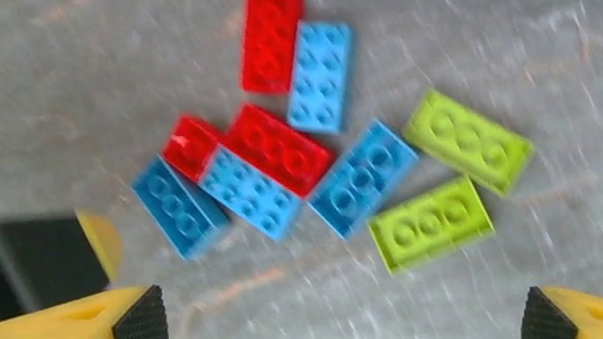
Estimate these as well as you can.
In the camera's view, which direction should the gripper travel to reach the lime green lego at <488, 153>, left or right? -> right
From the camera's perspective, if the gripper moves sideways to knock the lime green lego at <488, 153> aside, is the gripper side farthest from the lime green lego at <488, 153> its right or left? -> left
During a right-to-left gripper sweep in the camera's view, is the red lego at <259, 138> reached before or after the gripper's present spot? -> after
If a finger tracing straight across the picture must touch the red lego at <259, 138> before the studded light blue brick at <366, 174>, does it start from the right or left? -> left
